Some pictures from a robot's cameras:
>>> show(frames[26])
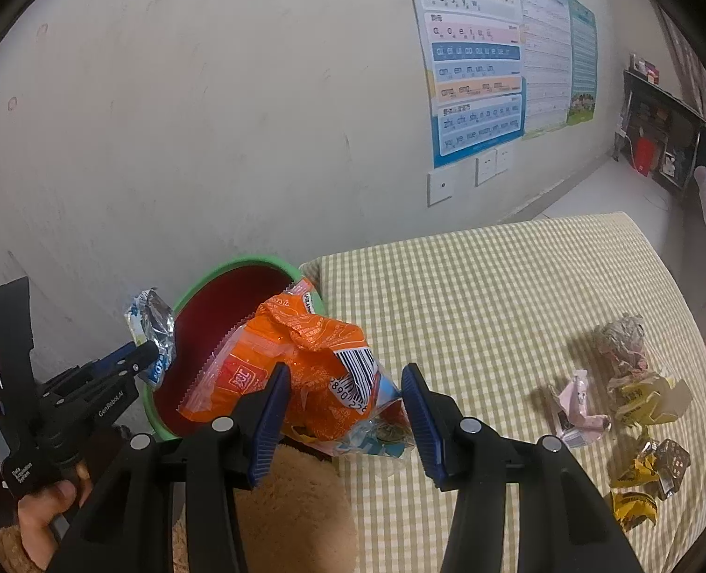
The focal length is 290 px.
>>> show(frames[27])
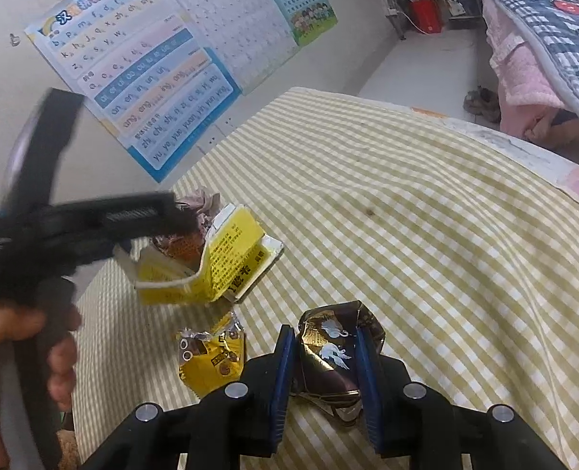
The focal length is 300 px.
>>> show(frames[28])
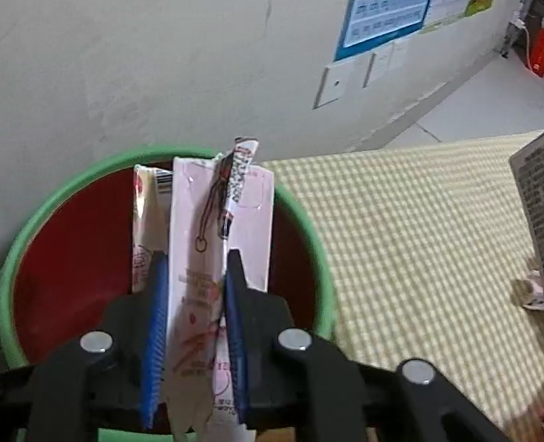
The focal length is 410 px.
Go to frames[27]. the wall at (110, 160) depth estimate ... 60 centimeters
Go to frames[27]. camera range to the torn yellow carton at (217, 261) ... 20 centimeters
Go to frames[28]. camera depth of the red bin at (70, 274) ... 35 centimeters
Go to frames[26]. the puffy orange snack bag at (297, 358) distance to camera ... 13 centimeters
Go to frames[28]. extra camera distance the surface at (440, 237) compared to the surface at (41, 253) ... 9 centimeters
